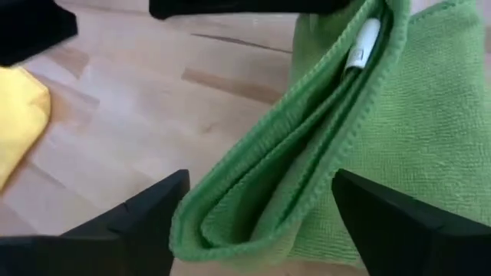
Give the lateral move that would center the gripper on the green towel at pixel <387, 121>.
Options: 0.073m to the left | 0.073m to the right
0.073m to the right
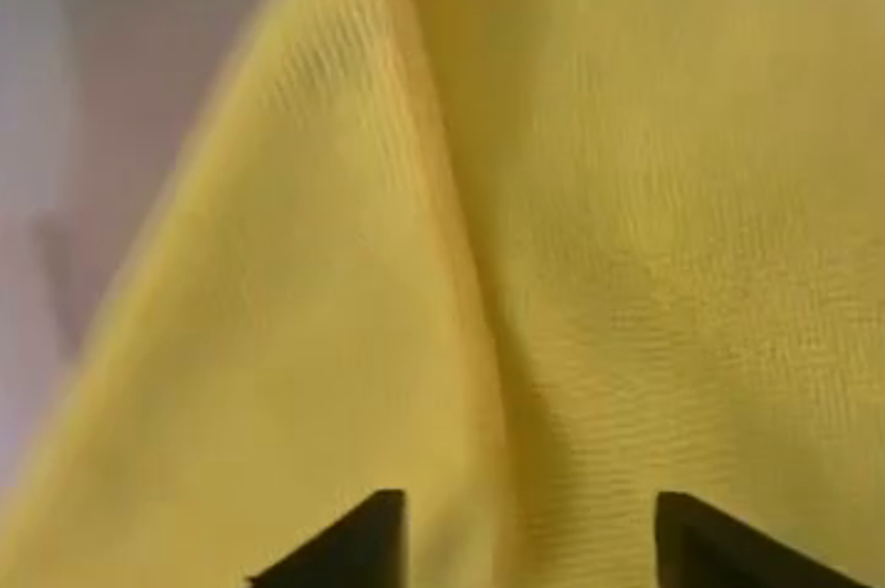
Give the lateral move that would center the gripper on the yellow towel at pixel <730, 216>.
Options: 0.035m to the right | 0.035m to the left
0.035m to the right
